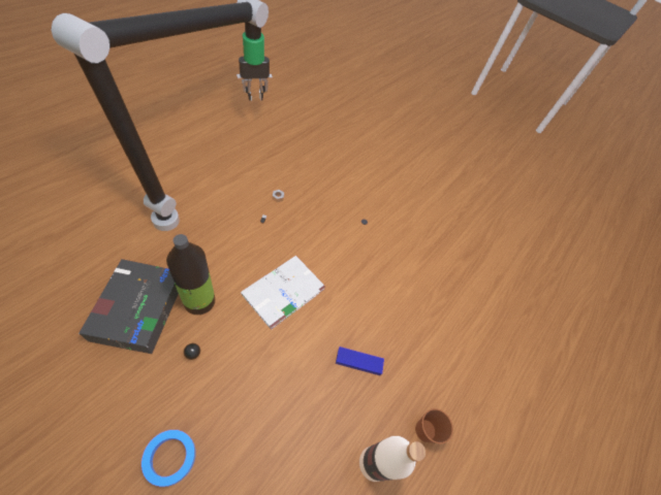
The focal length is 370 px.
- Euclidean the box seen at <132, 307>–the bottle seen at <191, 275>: 23.3 cm.
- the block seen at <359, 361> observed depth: 101.1 cm.
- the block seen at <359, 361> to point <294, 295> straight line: 26.9 cm.
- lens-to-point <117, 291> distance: 97.4 cm.
